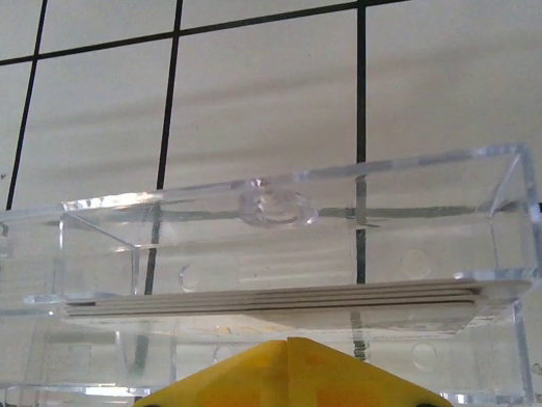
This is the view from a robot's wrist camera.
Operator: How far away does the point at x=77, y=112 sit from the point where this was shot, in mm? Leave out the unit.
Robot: 235
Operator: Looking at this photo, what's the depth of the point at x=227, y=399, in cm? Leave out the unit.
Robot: 6.9
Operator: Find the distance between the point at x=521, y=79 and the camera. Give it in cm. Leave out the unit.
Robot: 16.5
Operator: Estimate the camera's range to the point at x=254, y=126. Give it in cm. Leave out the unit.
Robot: 19.8
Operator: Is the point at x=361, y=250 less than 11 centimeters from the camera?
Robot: no
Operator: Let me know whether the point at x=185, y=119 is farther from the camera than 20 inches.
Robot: no
